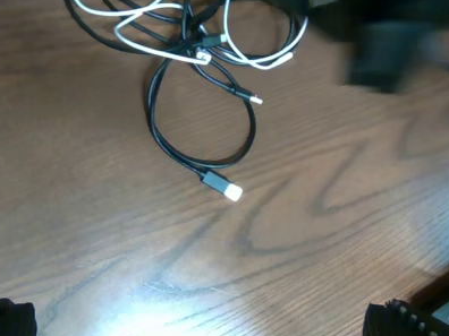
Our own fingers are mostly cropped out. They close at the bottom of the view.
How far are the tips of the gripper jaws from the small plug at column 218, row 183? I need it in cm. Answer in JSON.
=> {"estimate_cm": 27.7}
